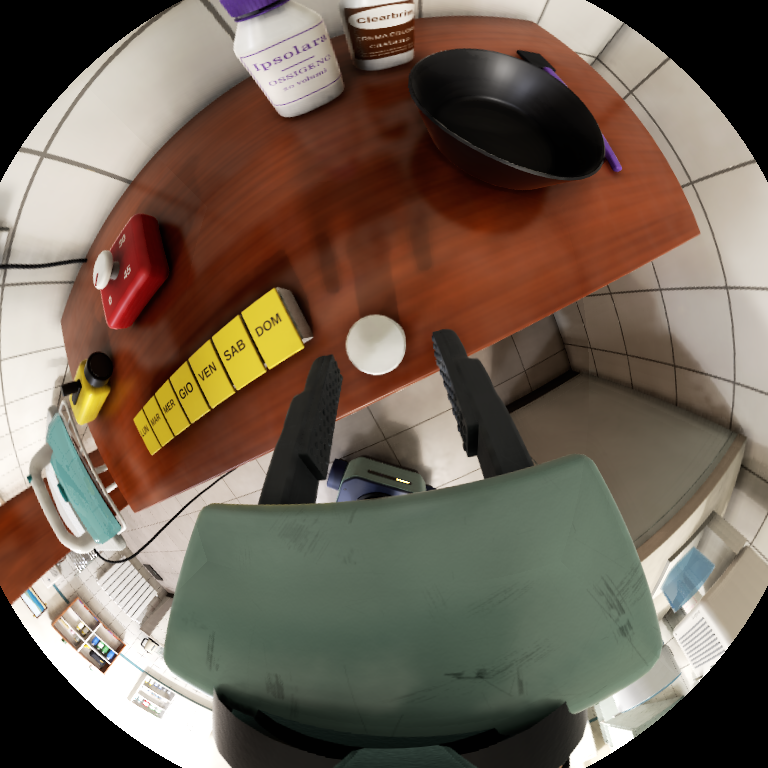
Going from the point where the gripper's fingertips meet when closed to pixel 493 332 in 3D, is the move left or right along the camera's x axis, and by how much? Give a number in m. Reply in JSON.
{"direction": "right", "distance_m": 0.069}

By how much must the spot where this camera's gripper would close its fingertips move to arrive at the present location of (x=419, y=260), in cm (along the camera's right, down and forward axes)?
(2.2, -5.7, 1.5)

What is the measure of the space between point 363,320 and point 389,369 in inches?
1.00

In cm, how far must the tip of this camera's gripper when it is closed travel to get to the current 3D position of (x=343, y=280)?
5.7

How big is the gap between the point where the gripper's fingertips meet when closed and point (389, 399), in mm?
934

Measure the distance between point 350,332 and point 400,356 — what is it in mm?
26

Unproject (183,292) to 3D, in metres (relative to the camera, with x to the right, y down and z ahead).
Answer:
(-0.167, -0.076, 0.164)

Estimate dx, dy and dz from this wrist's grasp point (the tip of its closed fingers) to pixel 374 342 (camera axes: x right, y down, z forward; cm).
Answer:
(-0.5, 0.1, -1.5)

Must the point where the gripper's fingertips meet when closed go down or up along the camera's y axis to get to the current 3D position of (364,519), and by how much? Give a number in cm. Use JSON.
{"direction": "down", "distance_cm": 4.2}

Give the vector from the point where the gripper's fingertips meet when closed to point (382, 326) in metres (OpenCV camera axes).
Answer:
(-0.001, -0.006, -0.017)

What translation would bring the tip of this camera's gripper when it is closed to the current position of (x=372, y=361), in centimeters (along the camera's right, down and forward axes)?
(-0.6, 0.9, -1.3)

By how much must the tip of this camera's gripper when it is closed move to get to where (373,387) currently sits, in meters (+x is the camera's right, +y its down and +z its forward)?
(-0.007, 0.022, 0.035)

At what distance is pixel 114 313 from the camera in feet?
0.452

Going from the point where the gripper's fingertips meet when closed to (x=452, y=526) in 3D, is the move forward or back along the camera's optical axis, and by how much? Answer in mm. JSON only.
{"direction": "back", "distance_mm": 99}

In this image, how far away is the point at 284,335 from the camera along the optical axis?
14.2 centimetres

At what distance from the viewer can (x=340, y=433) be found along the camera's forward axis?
3.656 ft

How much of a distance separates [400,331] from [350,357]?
26 mm

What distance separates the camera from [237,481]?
48.80 inches

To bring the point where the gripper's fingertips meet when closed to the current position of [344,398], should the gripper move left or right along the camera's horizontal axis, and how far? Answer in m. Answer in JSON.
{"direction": "left", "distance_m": 0.026}

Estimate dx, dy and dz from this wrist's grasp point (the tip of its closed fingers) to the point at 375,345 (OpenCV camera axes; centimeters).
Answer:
(-0.4, 0.2, -1.5)
